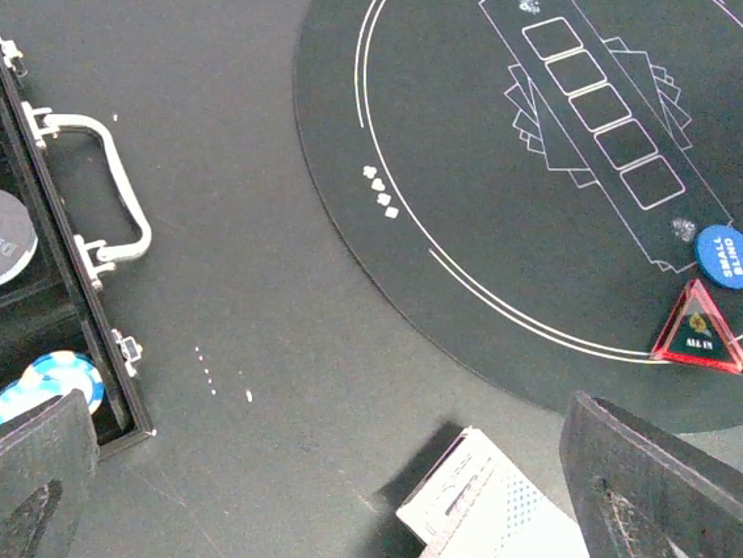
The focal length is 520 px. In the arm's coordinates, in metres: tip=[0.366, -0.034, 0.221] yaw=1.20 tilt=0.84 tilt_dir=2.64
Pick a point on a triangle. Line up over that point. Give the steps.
Triangle: at (697, 338)
Going straight down, the gripper lands at: (273, 444)
Offset right in the picture ≈ 0.281 m
Offset up in the picture ≈ 0.071 m
Picture right, in the arm's axes = (cos(yaw), sin(yaw)) = (cos(1.20), sin(1.20)) = (0.362, 0.932)
Picture up, in the arm's axes = (-sin(yaw), cos(yaw)) = (-0.932, 0.362)
Move = offset right · picture right + offset up · picture up = 0.281 · (0.362, 0.932) + 0.071 · (-0.932, 0.362) = (0.036, 0.288) m
New position = tip + move = (0.366, -0.034) + (0.036, 0.288) = (0.402, 0.254) m
Distance to move = √(0.036² + 0.288²) = 0.290 m
Lined up to begin with (within 0.02 m)? 0.290 ≥ 0.02, so no
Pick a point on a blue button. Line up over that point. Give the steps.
Blue button: at (718, 242)
Going straight down, the gripper lands at: (273, 444)
Offset right in the picture ≈ 0.318 m
Offset up in the picture ≈ 0.143 m
Picture right, in the arm's axes = (cos(yaw), sin(yaw)) = (cos(1.20), sin(1.20)) = (0.362, 0.932)
Picture up, in the arm's axes = (-sin(yaw), cos(yaw)) = (-0.932, 0.362)
Move = offset right · picture right + offset up · picture up = 0.318 · (0.362, 0.932) + 0.143 · (-0.932, 0.362) = (-0.018, 0.348) m
New position = tip + move = (0.366, -0.034) + (-0.018, 0.348) = (0.348, 0.314) m
Distance to move = √((-0.018)² + 0.348²) = 0.348 m
Lined up to begin with (within 0.02 m)? 0.348 ≥ 0.02, so no
